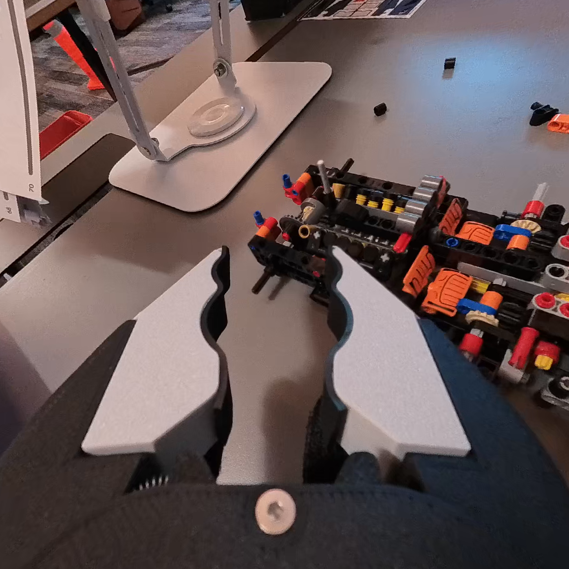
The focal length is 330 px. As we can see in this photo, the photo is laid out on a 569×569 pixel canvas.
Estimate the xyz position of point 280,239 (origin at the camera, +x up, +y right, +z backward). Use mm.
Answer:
(31, -3, -225)

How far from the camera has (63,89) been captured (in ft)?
9.936

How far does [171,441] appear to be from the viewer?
0.063 m

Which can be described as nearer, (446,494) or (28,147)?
(446,494)

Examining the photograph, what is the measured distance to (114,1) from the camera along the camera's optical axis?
10.782ft

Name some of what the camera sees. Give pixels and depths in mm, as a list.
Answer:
- smooth matt table (521, 41): 282 mm

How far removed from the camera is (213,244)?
0.825 feet

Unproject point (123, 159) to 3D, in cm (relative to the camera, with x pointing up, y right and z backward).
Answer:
(13.8, -17.7, -35.5)

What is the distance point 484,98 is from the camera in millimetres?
256

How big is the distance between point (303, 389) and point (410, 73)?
298 mm

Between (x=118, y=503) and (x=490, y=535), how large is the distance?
5.7cm

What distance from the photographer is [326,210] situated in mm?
194

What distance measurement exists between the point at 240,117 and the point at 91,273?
0.673 ft

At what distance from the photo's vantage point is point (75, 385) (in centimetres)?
7.2

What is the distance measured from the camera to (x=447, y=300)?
5.89 inches

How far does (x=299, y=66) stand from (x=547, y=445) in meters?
0.389
